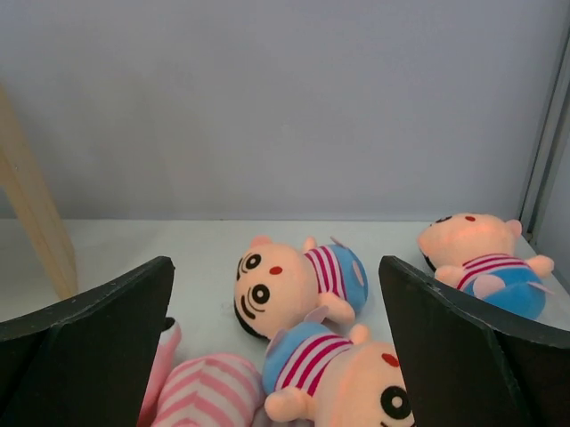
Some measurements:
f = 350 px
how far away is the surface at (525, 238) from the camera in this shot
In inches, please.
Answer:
23.2
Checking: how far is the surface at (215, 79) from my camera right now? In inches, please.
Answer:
23.5
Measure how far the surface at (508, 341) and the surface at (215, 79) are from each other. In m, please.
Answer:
0.612
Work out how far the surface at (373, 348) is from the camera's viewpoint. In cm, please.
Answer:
27.5
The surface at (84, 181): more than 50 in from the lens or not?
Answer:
no
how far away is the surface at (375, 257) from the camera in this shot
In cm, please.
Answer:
54.2
